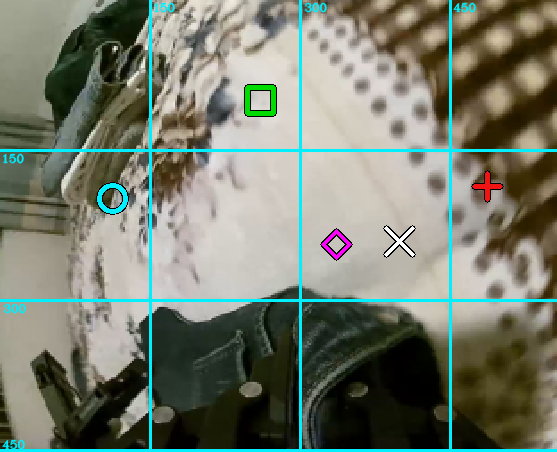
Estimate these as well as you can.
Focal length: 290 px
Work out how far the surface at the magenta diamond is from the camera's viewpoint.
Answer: 20.0 centimetres
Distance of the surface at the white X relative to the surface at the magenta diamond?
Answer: 4.6 centimetres
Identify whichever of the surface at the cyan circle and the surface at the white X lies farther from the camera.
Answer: the surface at the cyan circle
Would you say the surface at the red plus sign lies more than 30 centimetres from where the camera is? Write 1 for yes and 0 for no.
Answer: 0
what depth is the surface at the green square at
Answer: 27.1 centimetres
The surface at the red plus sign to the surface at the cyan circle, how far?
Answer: 67.2 centimetres
